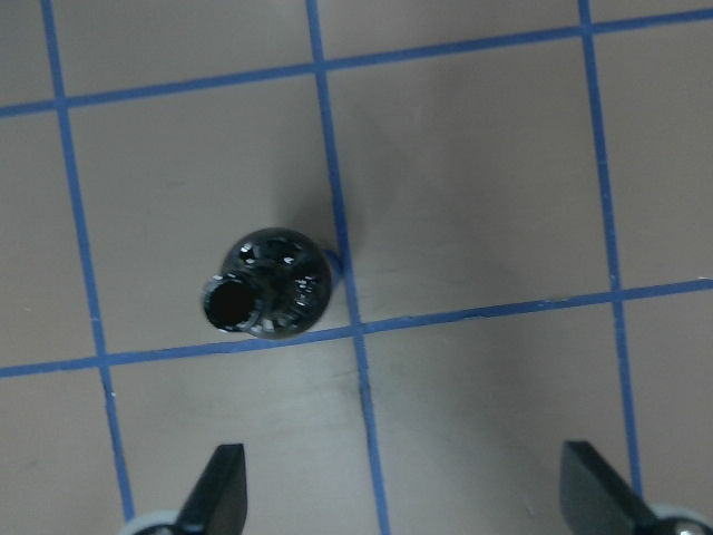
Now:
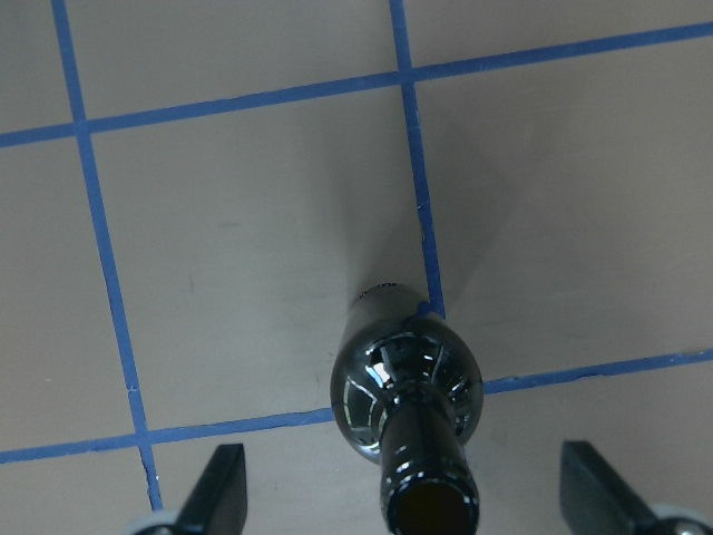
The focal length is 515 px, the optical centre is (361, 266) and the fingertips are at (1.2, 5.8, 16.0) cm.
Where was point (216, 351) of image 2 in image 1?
[164, 288]
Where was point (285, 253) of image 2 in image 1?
[221, 208]
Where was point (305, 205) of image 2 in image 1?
[238, 169]
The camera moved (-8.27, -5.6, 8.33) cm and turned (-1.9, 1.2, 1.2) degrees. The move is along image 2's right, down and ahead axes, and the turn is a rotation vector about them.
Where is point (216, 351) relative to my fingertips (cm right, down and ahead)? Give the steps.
Same point in image 1: (164, 288)
Lens distortion: small
Corrected for the turn = (164, 288) rotated by (1.9, -1.2, -1.2) degrees = (152, 275)
Shift in y = 275 - 351 = -76 px
Pixels from centre = 275 - 266 = 9 px
Depth = (focal length * move down - pixels from centre * move ahead) / shift = (515 * (-5.6) - 9 * 8.33) / (-76) = (-2884 - 74.97) / (-76) = -2958.97 / (-76) = 38.9 cm
Right of the camera = (x - centre x) * depth / focal length = (216 - 361) * 38.9 / 515 = -11.0 cm
Down from the camera = (y - centre y) * depth / focal length = (351 - 266) * 38.9 / 515 = 6.4 cm
Offset = (right, down, depth) - fingertips = (-11.0, 6.4, 38.9) - (1.2, 5.8, 16.0) = (-12.2, 0.6, 22.9) cm
Would the fingertips close on that exact spot? no
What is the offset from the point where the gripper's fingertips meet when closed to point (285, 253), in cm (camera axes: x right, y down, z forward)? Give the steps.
Same point in image 1: (221, 208)
Lens distortion: small
Corrected for the turn = (221, 208) rotated by (1.9, -1.2, -1.2) degrees = (207, 193)
Shift in x = 207 - 285 = -78 px
Pixels from centre = 207 - 361 = -154 px
Depth = (focal length * move right - pixels from centre * move ahead) / shift = (515 * (-8.27) - (-154) * 8.33) / (-78) = (-4259.05 - (-1282.82)) / (-78) = -2976.23 / (-78) = 38.2 cm
Right of the camera = (x - centre x) * depth / focal length = (285 - 361) * 38.2 / 515 = -5.6 cm
Down from the camera = (y - centre y) * depth / focal length = (253 - 266) * 38.2 / 515 = -1.0 cm
Offset = (right, down, depth) - fingertips = (-5.6, -1.0, 38.2) - (1.2, 5.8, 16.0) = (-6.8, -6.8, 22.2) cm
Would the fingertips close on that exact spot? no
